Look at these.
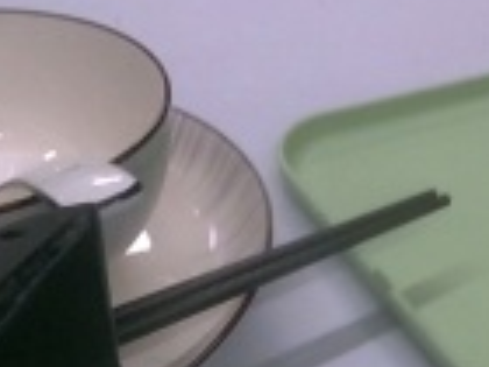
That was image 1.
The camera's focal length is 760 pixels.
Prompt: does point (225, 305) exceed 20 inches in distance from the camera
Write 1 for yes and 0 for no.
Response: 0

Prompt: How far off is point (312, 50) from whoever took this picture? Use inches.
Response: About 16.2 inches from the camera.

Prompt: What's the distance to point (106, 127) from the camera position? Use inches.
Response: 10.2 inches.

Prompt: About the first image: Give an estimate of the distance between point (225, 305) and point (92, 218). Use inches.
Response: Approximately 5.5 inches.

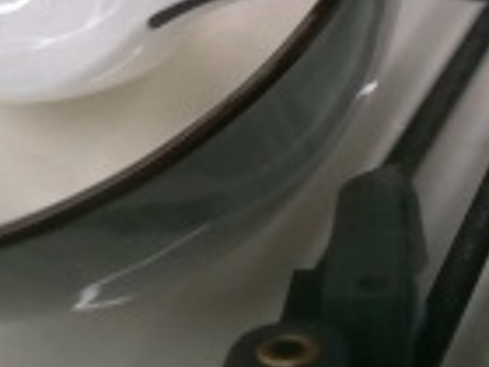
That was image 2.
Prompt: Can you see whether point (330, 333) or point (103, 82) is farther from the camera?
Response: Farther: point (103, 82)

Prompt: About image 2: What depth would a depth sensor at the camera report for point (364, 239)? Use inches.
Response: I'd estimate 3.2 inches.

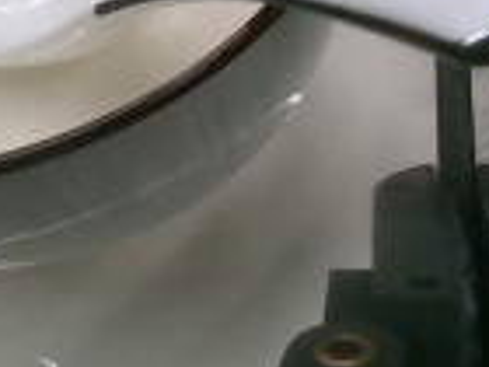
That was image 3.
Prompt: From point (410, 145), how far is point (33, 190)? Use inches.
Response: 3.4 inches or so.

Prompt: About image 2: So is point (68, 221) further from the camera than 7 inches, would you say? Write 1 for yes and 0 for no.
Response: 0

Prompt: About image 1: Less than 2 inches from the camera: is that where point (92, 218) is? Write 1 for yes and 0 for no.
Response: 0

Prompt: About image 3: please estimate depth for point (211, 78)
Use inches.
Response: I'd say 3.5 inches.

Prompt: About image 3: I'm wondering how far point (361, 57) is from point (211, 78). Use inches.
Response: Around 3.3 inches.

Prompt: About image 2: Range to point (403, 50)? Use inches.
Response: I'd estimate 6.1 inches.

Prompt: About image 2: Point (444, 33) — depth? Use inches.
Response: Depth: 6.0 inches.

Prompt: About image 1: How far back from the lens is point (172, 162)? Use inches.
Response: Point (172, 162) sits about 11.6 inches away.

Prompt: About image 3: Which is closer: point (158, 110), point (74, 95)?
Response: I'd say point (158, 110).

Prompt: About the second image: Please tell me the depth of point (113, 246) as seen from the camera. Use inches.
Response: It's roughly 3.5 inches from the lens.

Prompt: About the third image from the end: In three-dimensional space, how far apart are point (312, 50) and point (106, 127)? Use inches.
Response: About 7.1 inches.

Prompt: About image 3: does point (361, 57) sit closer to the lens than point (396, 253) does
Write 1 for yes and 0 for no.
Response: 0

